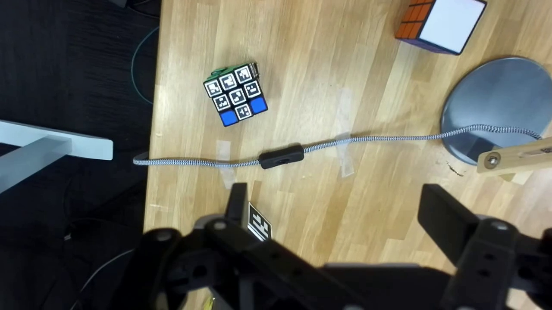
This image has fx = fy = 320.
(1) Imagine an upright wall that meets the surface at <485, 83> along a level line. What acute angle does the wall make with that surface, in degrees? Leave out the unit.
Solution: 89
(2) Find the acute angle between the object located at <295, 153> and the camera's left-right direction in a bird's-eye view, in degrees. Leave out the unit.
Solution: 13
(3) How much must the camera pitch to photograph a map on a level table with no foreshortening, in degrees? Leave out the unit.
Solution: 21
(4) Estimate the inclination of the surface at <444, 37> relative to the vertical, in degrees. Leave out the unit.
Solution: 89
